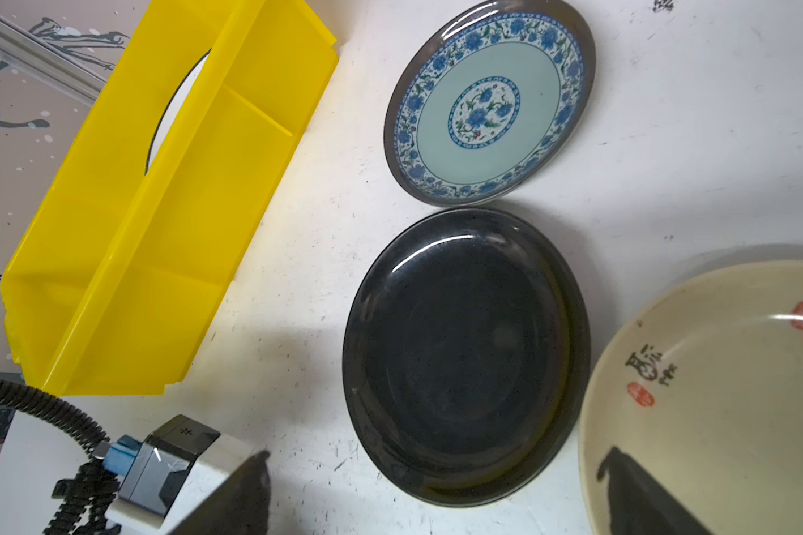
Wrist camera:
Figure out whether the yellow plastic bin seen at x=118, y=276 lies left or right of the hand. Return JSON.

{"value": "left"}

How far across, left or right, is the black plate seen at x=465, y=342 from the jaws (centimeters)? Return JSON. Positive means right.

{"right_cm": 1.5}

Along the approach axis, how far is the yellow plastic bin seen at x=118, y=276 ahead of the jaws (centimeters)? Return JSON.

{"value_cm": 18.3}

